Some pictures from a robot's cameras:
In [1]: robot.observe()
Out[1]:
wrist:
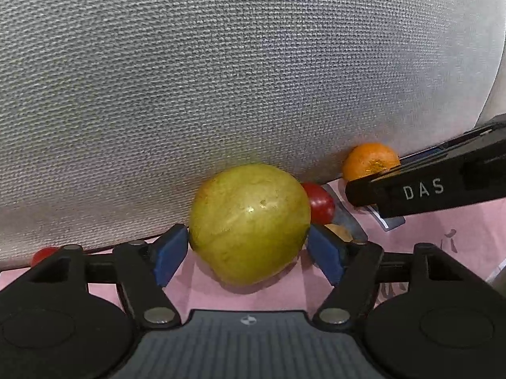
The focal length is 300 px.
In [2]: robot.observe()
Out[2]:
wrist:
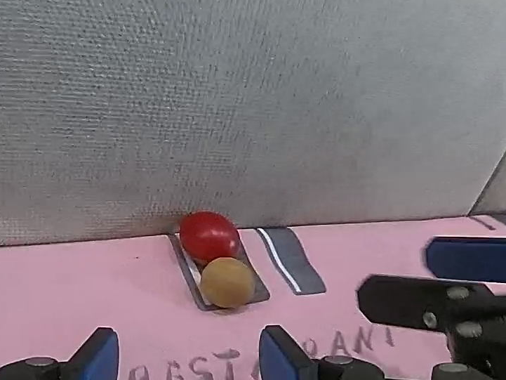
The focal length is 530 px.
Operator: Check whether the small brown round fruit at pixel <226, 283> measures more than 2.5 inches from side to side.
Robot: no
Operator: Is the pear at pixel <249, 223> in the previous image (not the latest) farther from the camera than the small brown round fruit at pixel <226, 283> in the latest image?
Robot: no
